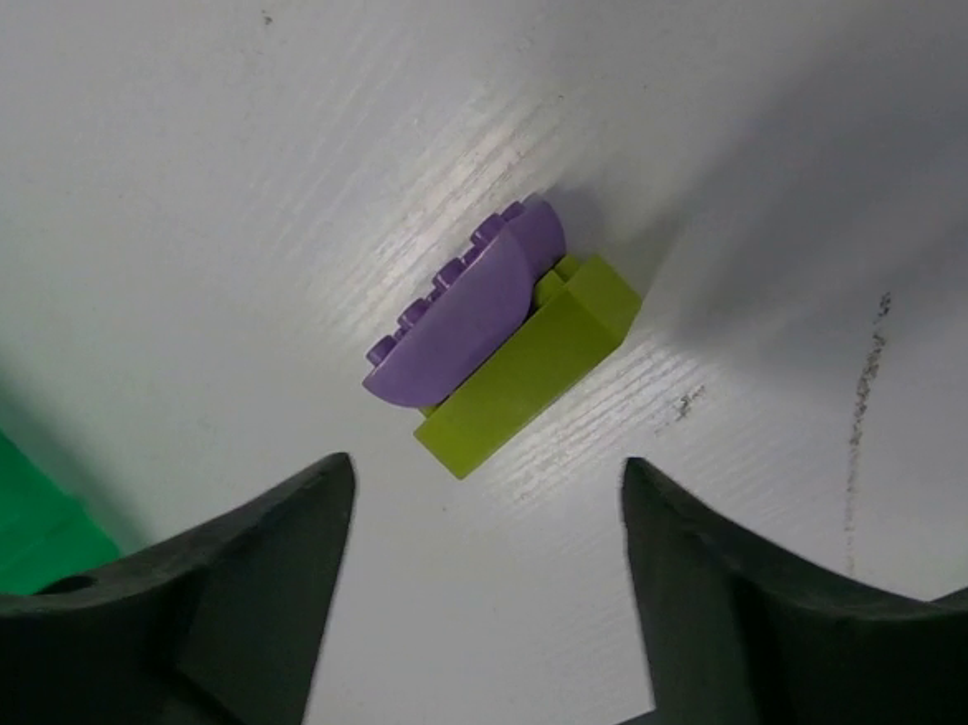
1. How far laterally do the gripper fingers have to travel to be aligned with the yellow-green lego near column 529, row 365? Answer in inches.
0.4in right
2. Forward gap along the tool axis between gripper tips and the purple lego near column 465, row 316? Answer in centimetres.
3.4cm
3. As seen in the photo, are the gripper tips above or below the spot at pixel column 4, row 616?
Above
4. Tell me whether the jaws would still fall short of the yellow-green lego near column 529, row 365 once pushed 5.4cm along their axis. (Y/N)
N
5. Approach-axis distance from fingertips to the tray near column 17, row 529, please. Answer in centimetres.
5.0cm
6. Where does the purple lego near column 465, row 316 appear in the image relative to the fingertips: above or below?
Above
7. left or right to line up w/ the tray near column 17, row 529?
Left
